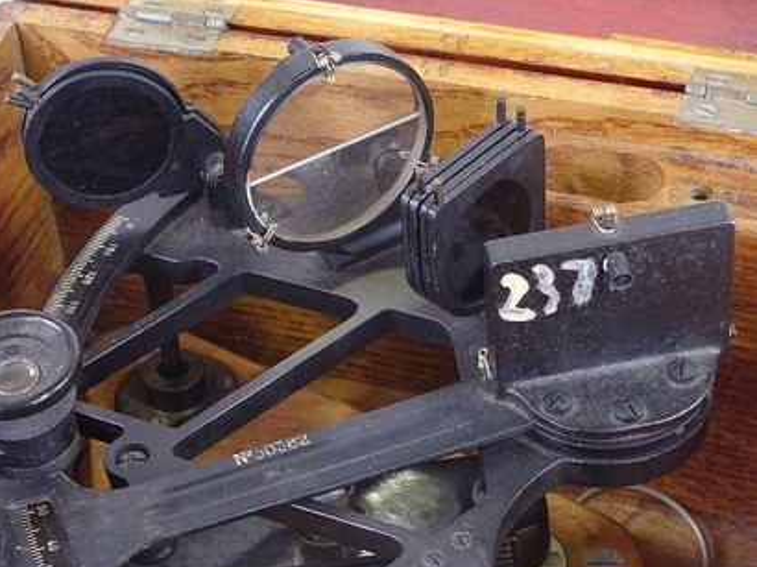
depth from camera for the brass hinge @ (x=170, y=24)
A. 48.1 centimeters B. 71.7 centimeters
B

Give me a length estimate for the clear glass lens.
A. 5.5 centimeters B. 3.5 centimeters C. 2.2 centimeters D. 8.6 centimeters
A

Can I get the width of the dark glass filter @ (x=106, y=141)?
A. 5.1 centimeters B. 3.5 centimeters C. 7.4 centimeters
B

